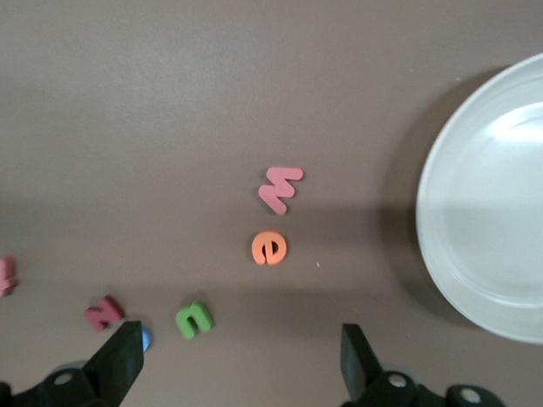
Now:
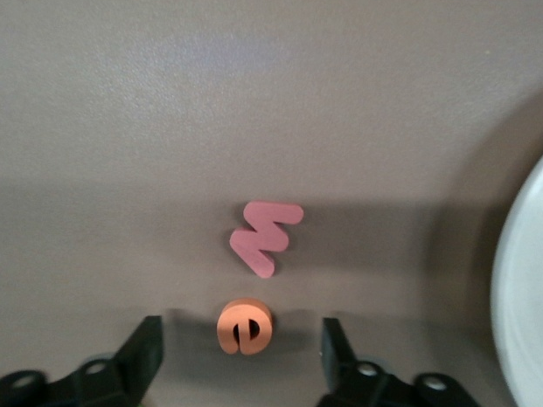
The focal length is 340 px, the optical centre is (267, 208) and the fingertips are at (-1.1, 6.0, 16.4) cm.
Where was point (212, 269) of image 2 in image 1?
[248, 211]
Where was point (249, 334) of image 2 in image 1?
[272, 251]
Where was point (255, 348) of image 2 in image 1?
[276, 260]
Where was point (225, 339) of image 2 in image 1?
[257, 254]
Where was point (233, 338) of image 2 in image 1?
[262, 254]
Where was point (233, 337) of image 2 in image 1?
[261, 253]
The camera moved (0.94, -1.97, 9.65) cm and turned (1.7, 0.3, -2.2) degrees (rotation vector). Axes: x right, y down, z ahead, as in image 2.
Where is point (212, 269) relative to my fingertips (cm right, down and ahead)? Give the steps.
Match in image 1: (248, 211)
Lens distortion: small
Corrected for the turn = (248, 211) rotated by (-1.7, -0.3, 2.2) degrees = (246, 220)
Disparity in y = 220 − 269 = -49 px
Pixels from centre = 220 − 208 = 12 px
Depth = (focal length × move down − pixels from centre × move ahead) ÷ disparity = (340 × (-1.97) − 12 × 9.65) ÷ (-49) = (-669.8 − 115.8) ÷ (-49) = -785.6 ÷ (-49) = 16.0 cm
Right of the camera = (x − centre x) × depth ÷ focal length = (212 − 267) × 16.0 ÷ 340 = -2.6 cm
Down from the camera = (y − centre y) × depth ÷ focal length = (269 − 208) × 16.0 ÷ 340 = 2.9 cm
Offset = (right, down, depth) − fingertips = (-2.6, 2.9, 16.0) − (-1.1, 6.0, 16.4) = (-1.5, -3.1, -0.4) cm
If I closed now, would that point be between the fingertips? no
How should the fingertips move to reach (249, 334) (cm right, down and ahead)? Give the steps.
Match in image 1: (272, 251)
Lens distortion: small
Corrected for the turn = (272, 251) rotated by (-1.7, -0.3, 2.2) degrees = (268, 261)
Disparity in y = 261 − 334 = -73 px
Pixels from centre = 261 − 208 = 53 px
Depth = (focal length × move down − pixels from centre × move ahead) ÷ disparity = (340 × (-1.97) − 53 × 9.65) ÷ (-73) = (-669.8 − 511.45) ÷ (-73) = -1181.25 ÷ (-73) = 16.2 cm
Right of the camera = (x − centre x) × depth ÷ focal length = (249 − 267) × 16.2 ÷ 340 = -0.9 cm
Down from the camera = (y − centre y) × depth ÷ focal length = (334 − 208) × 16.2 ÷ 340 = 6.0 cm
Offset = (right, down, depth) − fingertips = (-0.9, 6.0, 16.2) − (-1.1, 6.0, 16.4) = (0.2, 0.0, -0.2) cm
If I closed now, would that point be between the fingertips? yes
